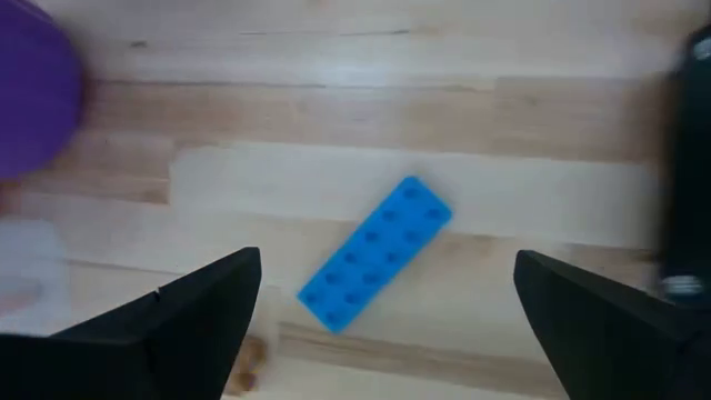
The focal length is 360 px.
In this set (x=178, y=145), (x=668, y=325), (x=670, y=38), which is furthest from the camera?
(x=178, y=145)

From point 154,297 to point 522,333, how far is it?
19.1 cm

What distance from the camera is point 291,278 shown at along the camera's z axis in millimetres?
221

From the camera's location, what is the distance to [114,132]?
9.37 inches

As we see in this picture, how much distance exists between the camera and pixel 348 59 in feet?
0.688

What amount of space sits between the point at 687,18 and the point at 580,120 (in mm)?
68

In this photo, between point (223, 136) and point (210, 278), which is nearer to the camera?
point (210, 278)

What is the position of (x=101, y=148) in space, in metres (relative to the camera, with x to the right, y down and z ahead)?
(-0.170, -0.036, 0.240)

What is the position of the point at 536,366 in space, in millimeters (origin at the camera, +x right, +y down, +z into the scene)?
(100, 91, 199)

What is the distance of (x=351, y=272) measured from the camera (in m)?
0.204

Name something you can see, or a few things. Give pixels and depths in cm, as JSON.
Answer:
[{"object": "bare desk", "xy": [533, 122], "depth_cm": 19.4}]

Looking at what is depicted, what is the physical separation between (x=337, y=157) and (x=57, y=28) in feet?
0.628

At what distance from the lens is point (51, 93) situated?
207 millimetres

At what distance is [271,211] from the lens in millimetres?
222

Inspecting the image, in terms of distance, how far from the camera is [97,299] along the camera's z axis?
0.246 metres

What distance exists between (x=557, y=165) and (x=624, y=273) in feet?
0.220

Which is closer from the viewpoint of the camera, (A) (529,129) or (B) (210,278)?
(B) (210,278)

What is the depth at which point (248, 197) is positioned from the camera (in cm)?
22.4
